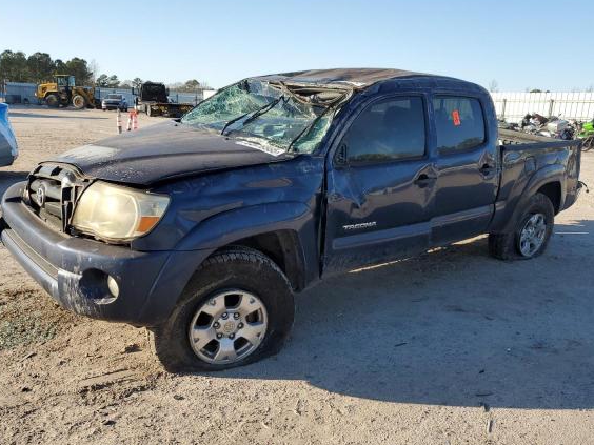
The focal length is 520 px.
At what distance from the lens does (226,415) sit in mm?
2812

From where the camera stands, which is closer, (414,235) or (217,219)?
(217,219)

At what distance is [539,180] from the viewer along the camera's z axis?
5.44 metres

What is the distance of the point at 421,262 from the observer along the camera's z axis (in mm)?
5572

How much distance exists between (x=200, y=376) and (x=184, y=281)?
2.23ft

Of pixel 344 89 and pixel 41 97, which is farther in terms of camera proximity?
pixel 41 97

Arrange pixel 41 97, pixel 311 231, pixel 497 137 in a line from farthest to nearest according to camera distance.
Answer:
1. pixel 41 97
2. pixel 497 137
3. pixel 311 231

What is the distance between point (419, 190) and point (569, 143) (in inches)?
114

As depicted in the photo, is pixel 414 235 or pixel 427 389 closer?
pixel 427 389

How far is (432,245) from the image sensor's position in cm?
439

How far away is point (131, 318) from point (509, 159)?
3869 millimetres

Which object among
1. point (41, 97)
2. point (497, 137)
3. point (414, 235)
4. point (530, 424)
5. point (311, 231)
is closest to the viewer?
point (530, 424)

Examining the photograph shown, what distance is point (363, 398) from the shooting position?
3041mm

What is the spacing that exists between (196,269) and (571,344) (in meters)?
2.83

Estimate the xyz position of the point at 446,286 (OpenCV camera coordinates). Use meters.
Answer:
(1.41, 0.61, 4.91)

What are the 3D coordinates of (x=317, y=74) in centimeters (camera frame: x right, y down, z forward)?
(18, -128, 447)

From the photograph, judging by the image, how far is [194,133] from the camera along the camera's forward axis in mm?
3981

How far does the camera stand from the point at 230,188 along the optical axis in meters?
3.00

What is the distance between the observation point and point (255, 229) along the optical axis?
3063 millimetres

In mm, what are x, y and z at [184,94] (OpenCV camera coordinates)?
(-13737, -15736, 63275)

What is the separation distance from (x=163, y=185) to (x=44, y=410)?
1351 mm

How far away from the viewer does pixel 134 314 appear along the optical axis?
109 inches

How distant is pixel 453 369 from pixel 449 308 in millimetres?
1058
